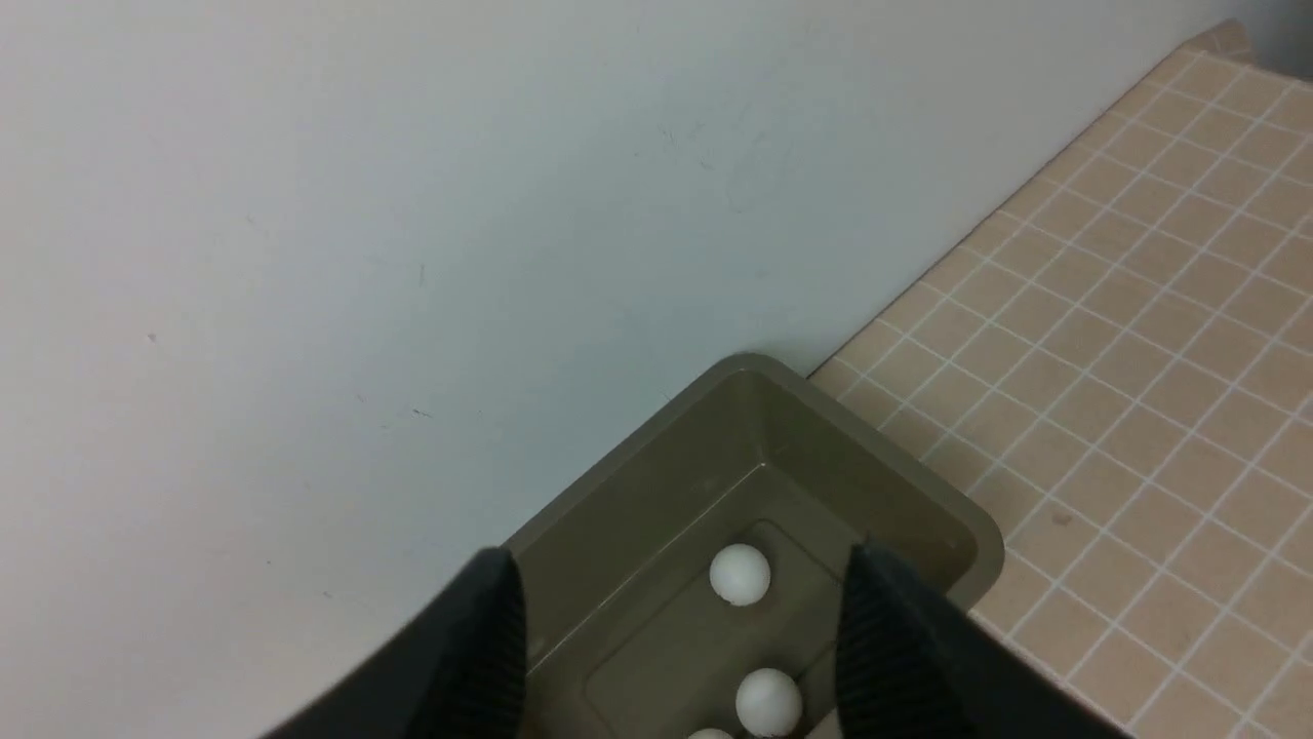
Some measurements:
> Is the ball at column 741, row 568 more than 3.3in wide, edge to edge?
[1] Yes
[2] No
2
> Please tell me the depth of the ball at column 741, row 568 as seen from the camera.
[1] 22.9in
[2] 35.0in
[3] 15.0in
1
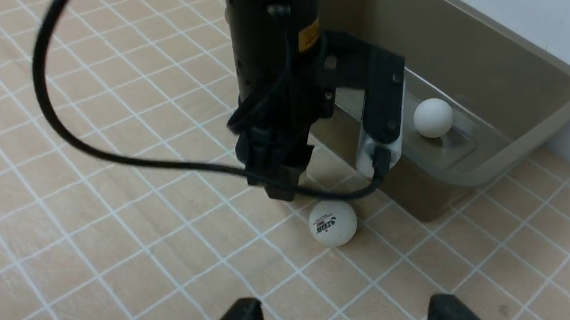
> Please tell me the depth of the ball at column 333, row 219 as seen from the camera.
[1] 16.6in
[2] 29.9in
1
